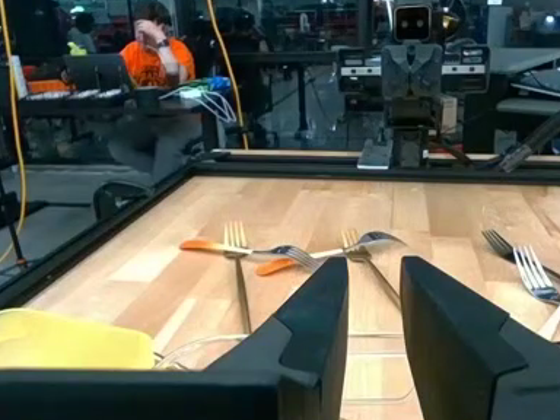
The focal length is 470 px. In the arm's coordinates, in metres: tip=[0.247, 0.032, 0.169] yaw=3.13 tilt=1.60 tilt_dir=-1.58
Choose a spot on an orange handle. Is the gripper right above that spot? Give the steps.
Orange handle: at (267, 269)
Spot straight below the gripper: below the picture
Error right in the picture: about -0.076 m
Error up in the picture: about 0.341 m
Picture right, in the arm's axes = (cos(yaw), sin(yaw)) = (cos(3.13), sin(3.13)) = (-1.000, 0.012)
Picture up, in the arm's axes = (-sin(yaw), cos(yaw)) = (-0.012, -1.000)
Move = error right * picture right + error up * picture up = -0.076 * (-1.000, 0.012) + 0.341 * (-0.012, -1.000) = (0.072, -0.342) m
Goal = tip + move = (0.247, 0.032) + (0.072, -0.342) = (0.319, -0.310) m
Distance to move = sqrt(0.072^2 + (-0.342)^2) = 0.349 m
Lined up (within 0.02 m)? 0.349 >= 0.02, so no
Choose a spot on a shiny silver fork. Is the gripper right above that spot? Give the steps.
Shiny silver fork: at (358, 254)
Spot straight below the gripper: below the picture
Error right in the picture: about 0.020 m
Error up in the picture: about 0.375 m
Picture right, in the arm's axes = (cos(yaw), sin(yaw)) = (cos(3.13), sin(3.13)) = (-1.000, 0.012)
Picture up, in the arm's axes = (-sin(yaw), cos(yaw)) = (-0.012, -1.000)
Move = error right * picture right + error up * picture up = 0.020 * (-1.000, 0.012) + 0.375 * (-0.012, -1.000) = (-0.025, -0.375) m
Goal = tip + move = (0.247, 0.032) + (-0.025, -0.375) = (0.222, -0.343) m
Distance to move = sqrt((-0.025)^2 + (-0.375)^2) = 0.376 m
Lined up (within 0.02 m)? 0.376 >= 0.02, so no
